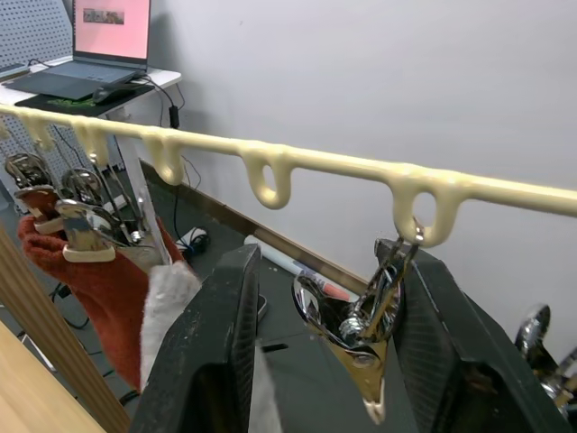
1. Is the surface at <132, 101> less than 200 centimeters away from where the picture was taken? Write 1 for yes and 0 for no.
1
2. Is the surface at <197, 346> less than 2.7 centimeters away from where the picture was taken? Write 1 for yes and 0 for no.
0
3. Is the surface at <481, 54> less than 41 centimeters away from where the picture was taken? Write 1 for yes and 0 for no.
0
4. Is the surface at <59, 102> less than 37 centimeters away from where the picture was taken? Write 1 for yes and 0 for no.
0
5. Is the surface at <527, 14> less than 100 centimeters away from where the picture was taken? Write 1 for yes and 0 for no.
1
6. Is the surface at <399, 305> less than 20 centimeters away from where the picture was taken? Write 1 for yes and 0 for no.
1
